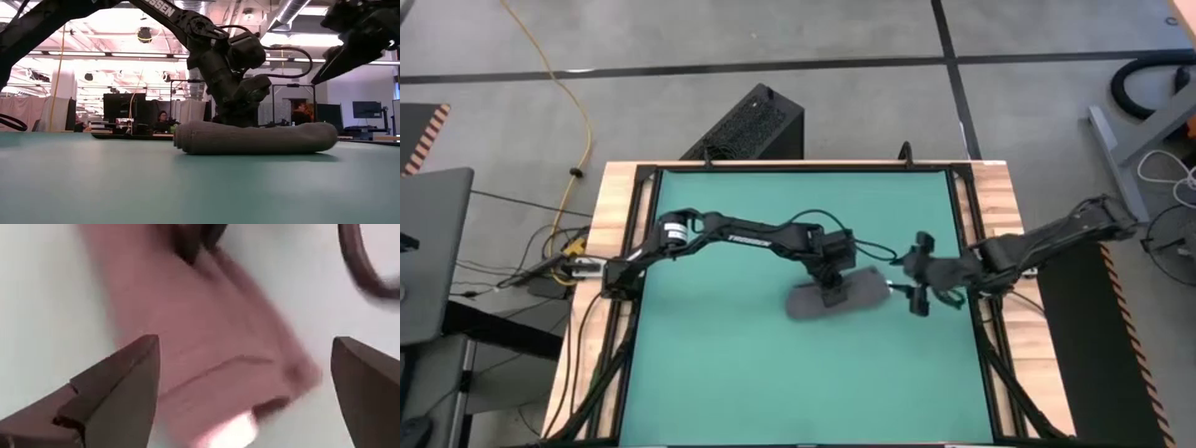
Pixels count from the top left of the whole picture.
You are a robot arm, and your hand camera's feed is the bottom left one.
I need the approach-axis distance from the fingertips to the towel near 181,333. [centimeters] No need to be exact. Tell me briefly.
11 cm ahead.
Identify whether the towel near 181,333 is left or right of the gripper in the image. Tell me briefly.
I'm going with left.
